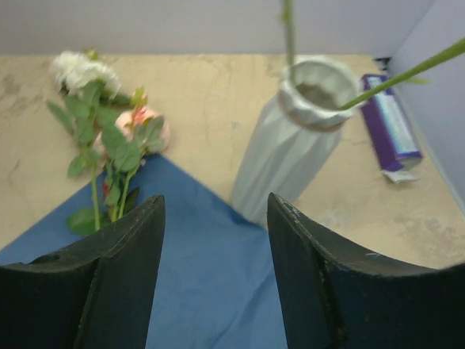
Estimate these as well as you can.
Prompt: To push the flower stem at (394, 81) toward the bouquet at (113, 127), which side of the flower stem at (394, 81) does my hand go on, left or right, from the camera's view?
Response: Right

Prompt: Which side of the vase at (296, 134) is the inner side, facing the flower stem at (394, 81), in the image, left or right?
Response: Right

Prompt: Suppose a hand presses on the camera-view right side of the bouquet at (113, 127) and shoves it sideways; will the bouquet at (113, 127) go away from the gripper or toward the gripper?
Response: Away from the gripper

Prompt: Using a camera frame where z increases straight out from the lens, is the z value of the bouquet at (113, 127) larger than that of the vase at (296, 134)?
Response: Yes

